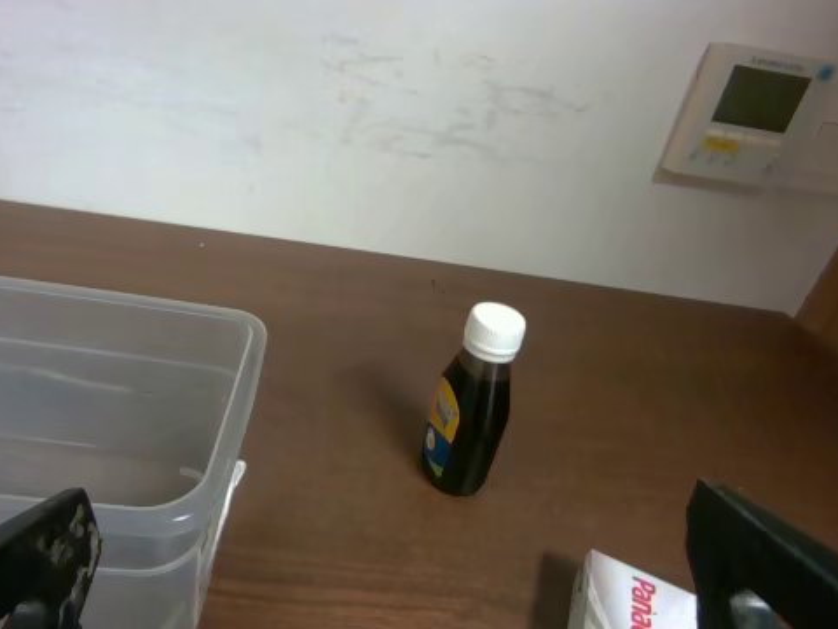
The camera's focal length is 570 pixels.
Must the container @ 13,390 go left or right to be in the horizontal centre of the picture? right
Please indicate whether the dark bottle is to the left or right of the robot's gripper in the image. right
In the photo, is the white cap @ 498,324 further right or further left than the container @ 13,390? right
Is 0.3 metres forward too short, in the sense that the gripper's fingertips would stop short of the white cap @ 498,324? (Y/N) N
